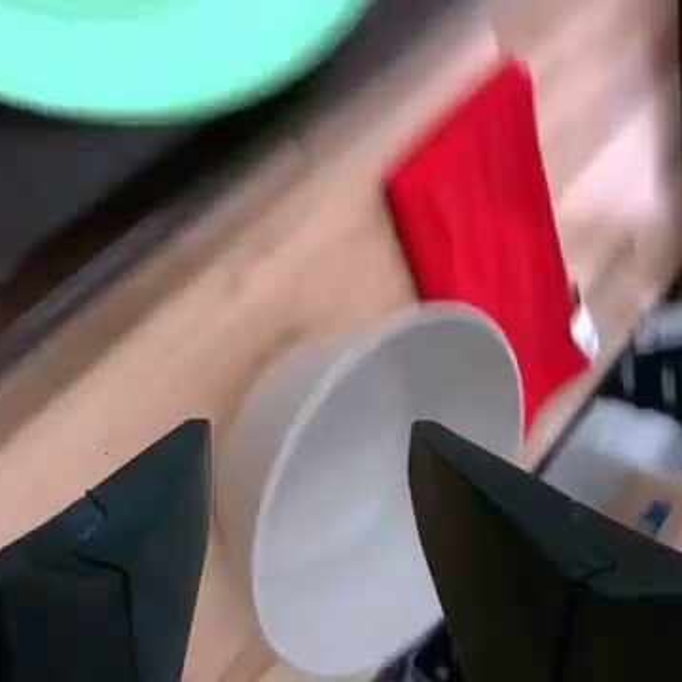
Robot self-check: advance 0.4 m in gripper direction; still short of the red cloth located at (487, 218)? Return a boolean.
False
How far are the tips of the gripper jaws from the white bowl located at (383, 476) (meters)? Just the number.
0.251
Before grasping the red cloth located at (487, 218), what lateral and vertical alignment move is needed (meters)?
0.116 right, 0.005 up
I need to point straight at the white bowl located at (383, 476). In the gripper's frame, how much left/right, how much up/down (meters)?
0.057 right, 0.133 down
